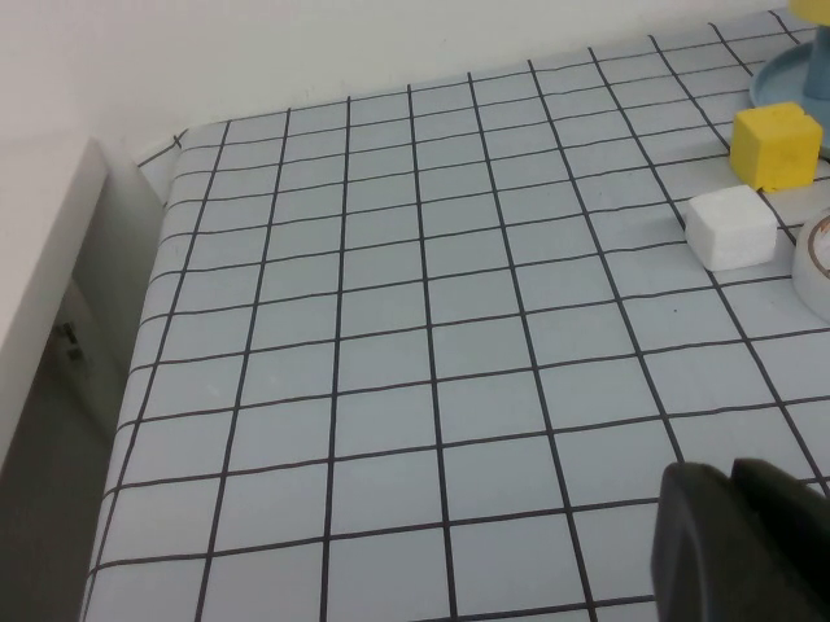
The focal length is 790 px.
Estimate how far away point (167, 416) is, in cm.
36.3
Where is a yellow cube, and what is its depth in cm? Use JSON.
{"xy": [776, 139], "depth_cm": 42.3}
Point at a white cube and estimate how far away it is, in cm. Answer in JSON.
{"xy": [730, 223], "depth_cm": 38.6}
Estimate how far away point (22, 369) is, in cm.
42.2
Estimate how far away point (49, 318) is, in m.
0.47
